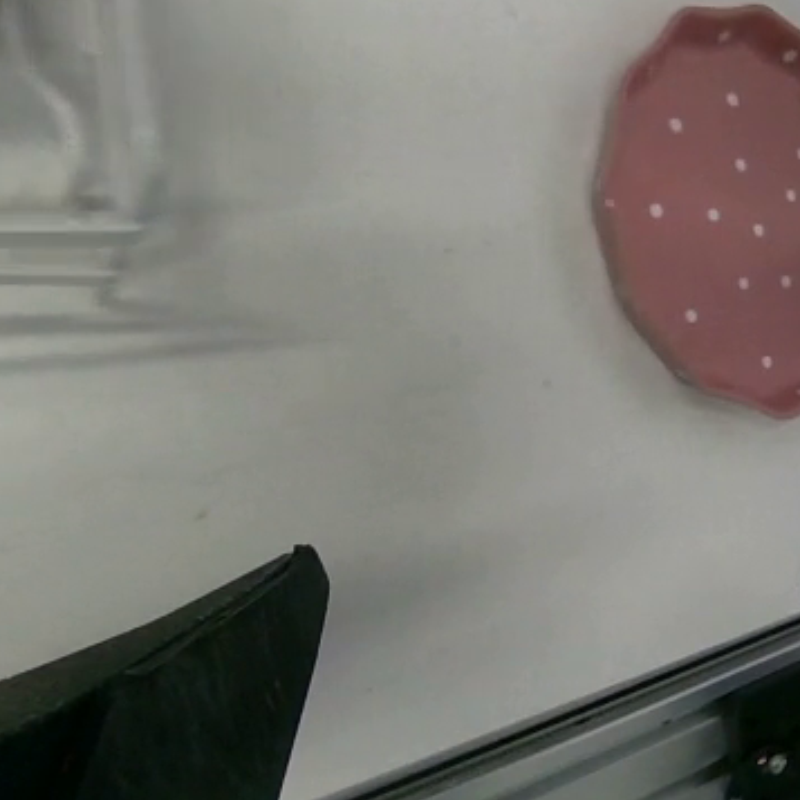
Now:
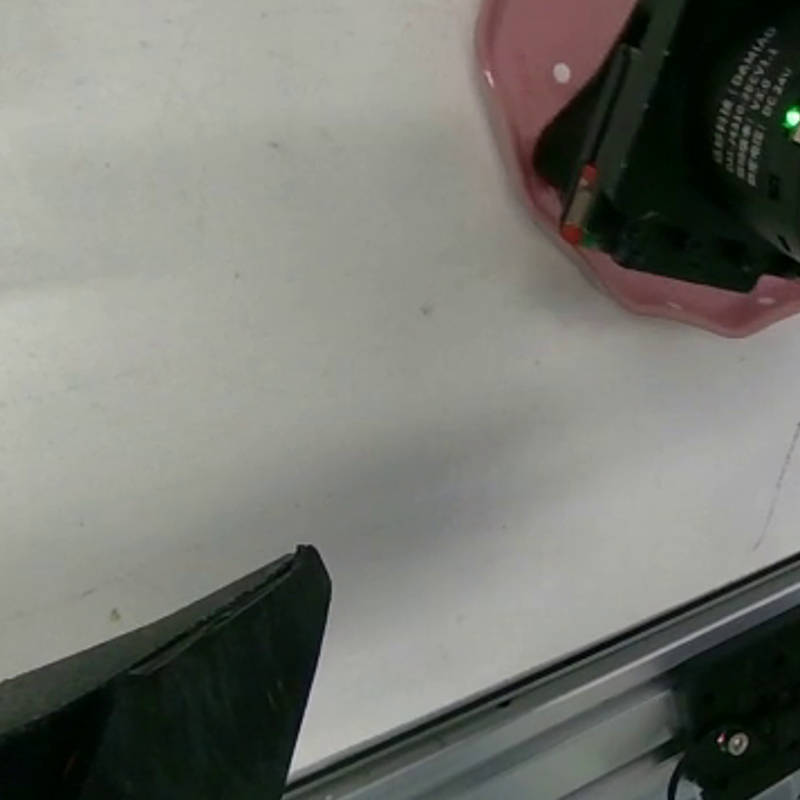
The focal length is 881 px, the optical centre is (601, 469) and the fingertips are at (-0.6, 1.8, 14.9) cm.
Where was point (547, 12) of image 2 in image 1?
[645, 162]
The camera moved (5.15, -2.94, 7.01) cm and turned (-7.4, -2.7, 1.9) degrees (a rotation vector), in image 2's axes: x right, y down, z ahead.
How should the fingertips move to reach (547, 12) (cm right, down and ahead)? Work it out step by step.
Match in image 1: (645, 162)
Lens distortion: small
Without the rotation = (645, 162) rotated by (7.4, 2.7, -1.9) degrees = (678, 24)
Shift in x = 678 - 547 = 131 px
Pixels from centre = 678 - 601 = 77 px
Depth = (focal length * move right - pixels from centre * move ahead) / shift = (881 * 5.15 - 77 * 7.01) / 131 = (4537.15 - 539.77) / 131 = 3997.38 / 131 = 30.5 cm
Right of the camera ≈ -1.9 cm
Down from the camera ≈ -16.0 cm
Offset = (right, down, depth) - fingertips = (-1.9, -16.0, 30.5) - (-0.6, 1.8, 14.9) = (-1.3, -17.8, 15.6) cm
If I closed now, would that point be between the fingertips? no
